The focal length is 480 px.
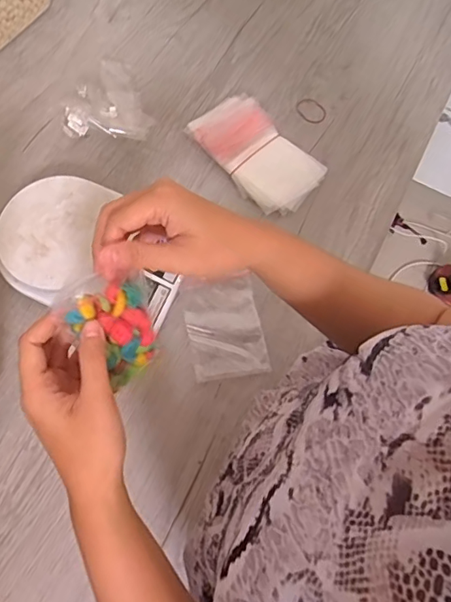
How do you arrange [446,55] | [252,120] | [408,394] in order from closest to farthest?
[408,394], [252,120], [446,55]

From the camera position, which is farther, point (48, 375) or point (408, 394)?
point (48, 375)

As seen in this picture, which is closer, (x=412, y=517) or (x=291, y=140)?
(x=412, y=517)

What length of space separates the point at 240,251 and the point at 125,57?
1.528 ft

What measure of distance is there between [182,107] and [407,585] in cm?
58.8

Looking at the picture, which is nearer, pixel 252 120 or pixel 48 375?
pixel 48 375

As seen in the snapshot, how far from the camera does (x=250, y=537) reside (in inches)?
10.86

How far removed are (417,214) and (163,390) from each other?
128.5 centimetres

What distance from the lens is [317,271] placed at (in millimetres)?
358

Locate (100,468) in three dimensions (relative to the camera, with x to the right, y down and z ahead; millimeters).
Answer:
(-79, 100, 314)

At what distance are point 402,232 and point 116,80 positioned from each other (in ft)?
3.88

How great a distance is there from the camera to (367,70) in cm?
68.4

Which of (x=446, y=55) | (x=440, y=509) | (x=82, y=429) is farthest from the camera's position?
(x=446, y=55)

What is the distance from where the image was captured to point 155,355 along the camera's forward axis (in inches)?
20.83

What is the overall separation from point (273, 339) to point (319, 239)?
0.14 meters

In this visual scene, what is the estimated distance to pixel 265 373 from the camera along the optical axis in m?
0.54

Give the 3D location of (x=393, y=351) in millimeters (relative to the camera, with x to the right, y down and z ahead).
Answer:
(95, 25, 295)

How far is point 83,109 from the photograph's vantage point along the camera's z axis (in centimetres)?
56.9

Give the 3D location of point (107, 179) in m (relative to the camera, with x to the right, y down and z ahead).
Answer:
(-0.151, -0.156, 0.582)

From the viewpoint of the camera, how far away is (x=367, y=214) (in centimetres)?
61.9

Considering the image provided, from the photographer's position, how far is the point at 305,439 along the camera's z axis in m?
0.30

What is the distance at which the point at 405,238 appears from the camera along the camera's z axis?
1544mm

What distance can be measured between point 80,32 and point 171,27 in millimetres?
136
